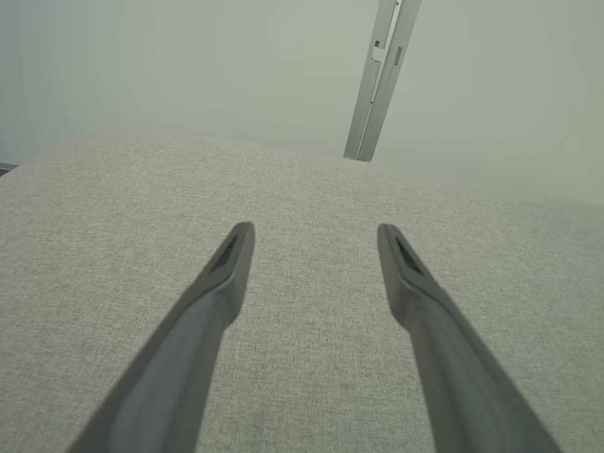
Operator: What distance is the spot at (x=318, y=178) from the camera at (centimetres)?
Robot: Around 36.6 centimeters
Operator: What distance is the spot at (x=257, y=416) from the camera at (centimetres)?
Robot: Around 16.2 centimeters
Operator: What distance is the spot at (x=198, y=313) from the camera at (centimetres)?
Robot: Around 7.2 centimeters
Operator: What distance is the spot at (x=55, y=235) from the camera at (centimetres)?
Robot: Around 23.8 centimeters
